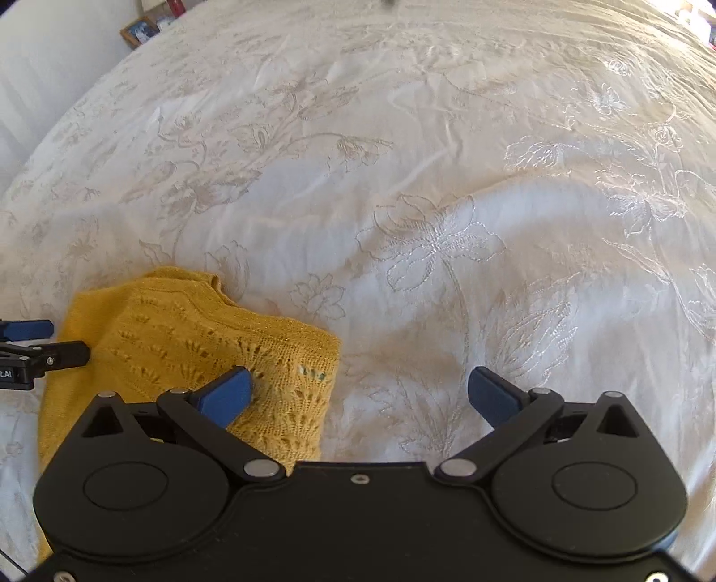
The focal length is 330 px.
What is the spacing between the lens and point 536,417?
7.1 centimetres

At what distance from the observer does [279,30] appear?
0.419m

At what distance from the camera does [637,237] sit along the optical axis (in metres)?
0.152

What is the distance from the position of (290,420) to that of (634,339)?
0.181 meters

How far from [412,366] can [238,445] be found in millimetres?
103

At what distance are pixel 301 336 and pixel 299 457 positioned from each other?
5.7 centimetres

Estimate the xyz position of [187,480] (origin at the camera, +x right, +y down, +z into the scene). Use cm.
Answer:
(-3.3, 3.5, 4.8)

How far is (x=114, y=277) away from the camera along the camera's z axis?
21.1cm

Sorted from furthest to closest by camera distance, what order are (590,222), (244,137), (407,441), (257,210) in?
(244,137) > (257,210) > (590,222) > (407,441)

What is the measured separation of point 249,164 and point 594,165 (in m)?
0.258

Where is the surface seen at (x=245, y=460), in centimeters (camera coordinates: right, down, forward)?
(-2.4, 3.4, 5.8)

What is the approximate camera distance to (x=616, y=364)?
130mm

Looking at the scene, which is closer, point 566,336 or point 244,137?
point 566,336

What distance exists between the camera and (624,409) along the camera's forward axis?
2.55 inches

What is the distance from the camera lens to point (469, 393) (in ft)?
0.437

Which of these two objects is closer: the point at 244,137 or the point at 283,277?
the point at 283,277

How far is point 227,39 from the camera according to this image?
0.452m

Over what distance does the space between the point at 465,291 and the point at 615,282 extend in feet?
0.291

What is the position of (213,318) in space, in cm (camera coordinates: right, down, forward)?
(-8.0, 1.3, 16.4)

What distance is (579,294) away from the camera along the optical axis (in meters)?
0.146

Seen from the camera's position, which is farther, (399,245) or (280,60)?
(280,60)

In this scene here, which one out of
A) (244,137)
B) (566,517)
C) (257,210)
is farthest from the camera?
(244,137)

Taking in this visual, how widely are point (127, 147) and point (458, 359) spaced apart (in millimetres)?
437
